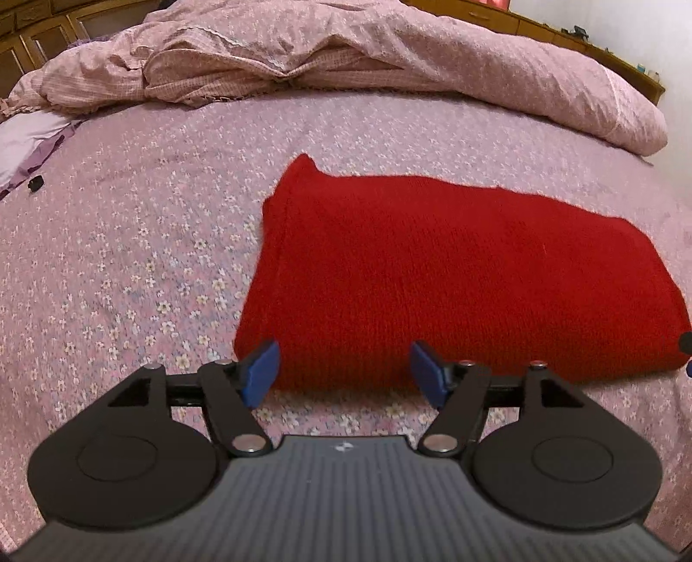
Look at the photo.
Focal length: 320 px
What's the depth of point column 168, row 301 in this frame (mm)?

227 millimeters

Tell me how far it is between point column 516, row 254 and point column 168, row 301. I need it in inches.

10.8 inches

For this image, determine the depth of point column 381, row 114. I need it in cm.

48.9 centimeters

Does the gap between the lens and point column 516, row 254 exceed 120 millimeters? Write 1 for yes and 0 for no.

1

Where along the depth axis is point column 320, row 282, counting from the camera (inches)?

7.9 inches

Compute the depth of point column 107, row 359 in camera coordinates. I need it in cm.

18.5 centimeters

